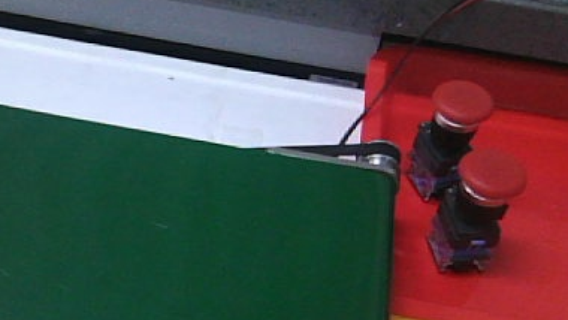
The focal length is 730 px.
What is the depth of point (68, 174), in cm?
40.8
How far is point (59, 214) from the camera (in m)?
0.390
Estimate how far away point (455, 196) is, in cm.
44.2
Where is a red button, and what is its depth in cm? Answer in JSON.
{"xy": [461, 100], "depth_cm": 45.8}
